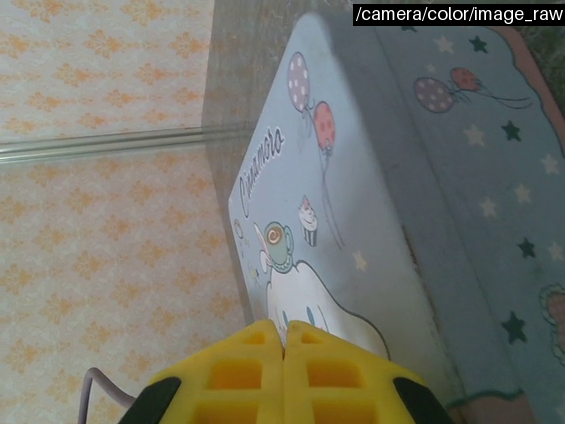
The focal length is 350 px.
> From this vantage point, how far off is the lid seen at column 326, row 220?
10.2 centimeters.
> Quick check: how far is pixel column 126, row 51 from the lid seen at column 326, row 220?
58.1 centimeters.
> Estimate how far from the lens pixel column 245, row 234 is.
20.2 centimeters.
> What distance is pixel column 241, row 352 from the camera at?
7.3 centimeters.
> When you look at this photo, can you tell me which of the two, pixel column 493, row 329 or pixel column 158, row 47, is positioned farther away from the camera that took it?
Pixel column 158, row 47.
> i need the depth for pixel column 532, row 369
7.3 centimeters.
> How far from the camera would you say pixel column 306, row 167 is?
10.8 centimeters.
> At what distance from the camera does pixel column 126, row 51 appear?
55.0 centimeters.
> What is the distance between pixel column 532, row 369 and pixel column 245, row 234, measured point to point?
15.1 centimeters.
